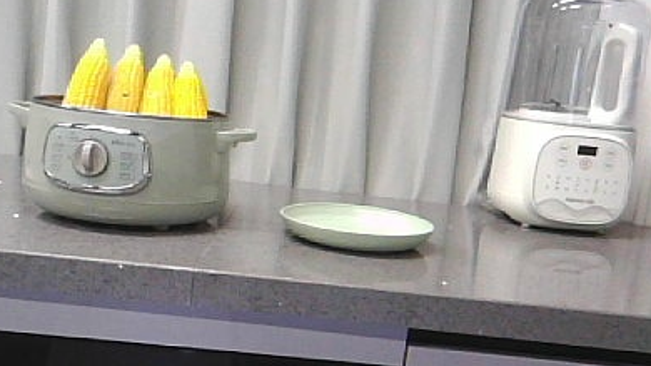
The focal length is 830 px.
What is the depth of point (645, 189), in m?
1.473
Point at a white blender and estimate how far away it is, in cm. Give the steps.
Position in the image: (570, 111)
Endpoints: (507, 101), (629, 115)
Size in pixels = sqrt((629 - 507)^2 + (115 - 101)^2) = 123 px
True size ≈ 20.7 cm
Distance = focal length * true size / size in pixels = 830 * 20.7 / 123 = 139.7 cm
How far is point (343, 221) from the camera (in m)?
1.113
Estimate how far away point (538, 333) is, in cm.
86.0
